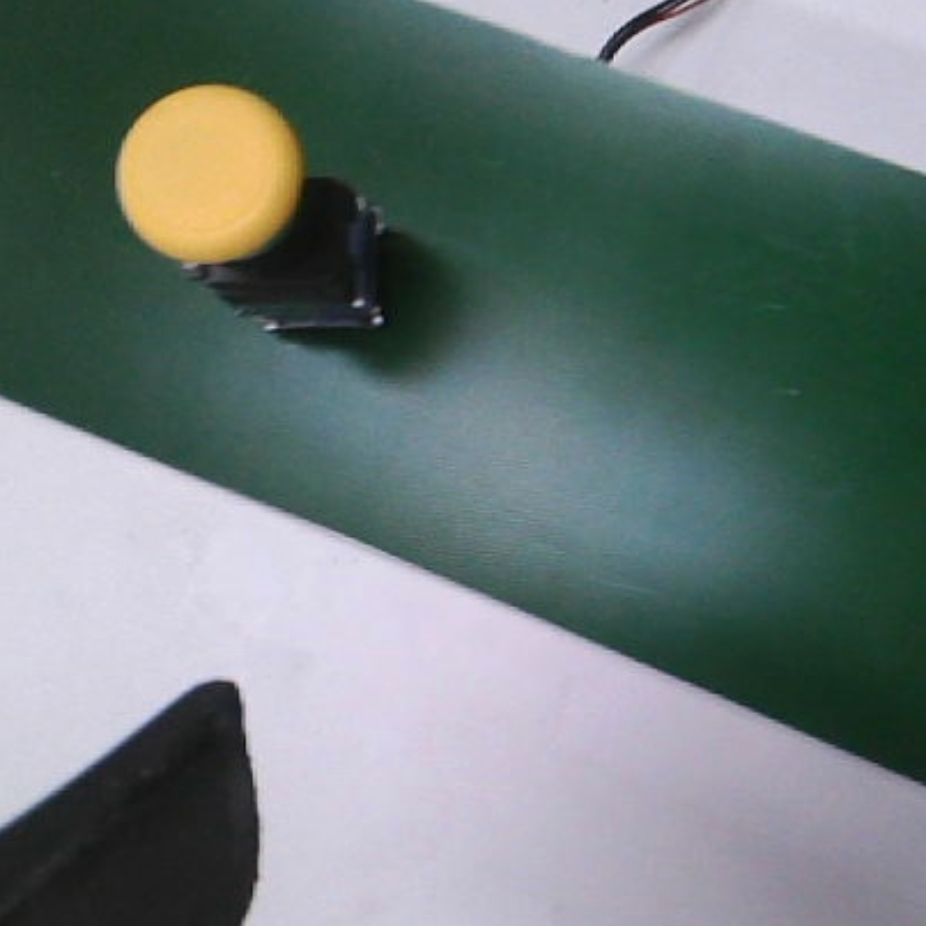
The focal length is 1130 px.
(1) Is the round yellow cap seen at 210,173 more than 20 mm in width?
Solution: Yes.
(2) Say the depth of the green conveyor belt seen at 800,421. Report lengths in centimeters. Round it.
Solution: In camera coordinates, the green conveyor belt seen at 800,421 has a depth of 29 cm.
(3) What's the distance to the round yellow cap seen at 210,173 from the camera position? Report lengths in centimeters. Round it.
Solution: The distance from the camera to the round yellow cap seen at 210,173 is 22 cm.
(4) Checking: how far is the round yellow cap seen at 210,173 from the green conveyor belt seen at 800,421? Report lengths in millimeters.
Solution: Measured point to point, the round yellow cap seen at 210,173 and the green conveyor belt seen at 800,421 are 152 mm apart.
